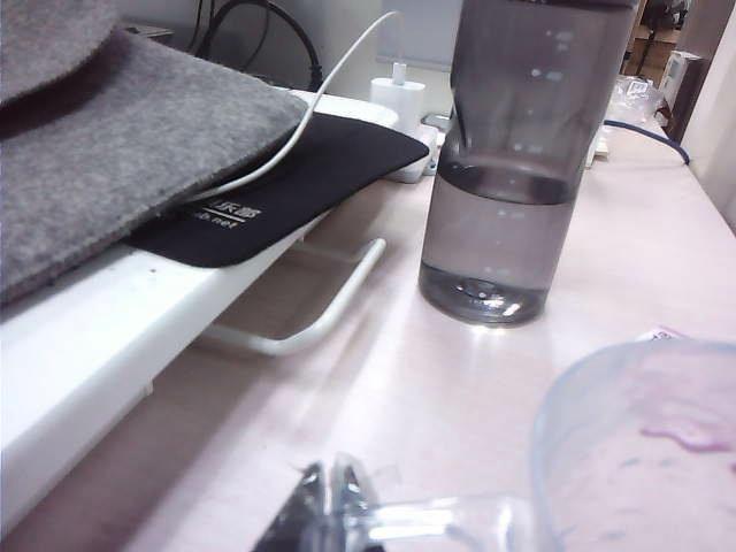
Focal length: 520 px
Of the spot at (618, 248) and the spot at (255, 465), which sits deeper in the scene?
spot at (618, 248)
From the camera, how far is the spot at (277, 406), in cm? Digits only.
20.6
The spot at (283, 389) further away than the spot at (100, 45)? Write 1 for yes and 0 for no.
0
How far is the spot at (255, 465) from the spot at (283, 389), in cm? Digits only.
3.8
What's the straight distance from the spot at (100, 45) over to the spot at (277, 406), in cm? Digits only.
20.5
the camera and the spot at (71, 212) more than 7 centimeters apart? Write 1 for yes and 0 for no.
1
In three-dimensional space, how far apart are the spot at (671, 484) and the spot at (71, 212), in cm? Digits only.
22.4
What's the depth of the spot at (671, 484) in this frame, in cm? Digits only.
18.3
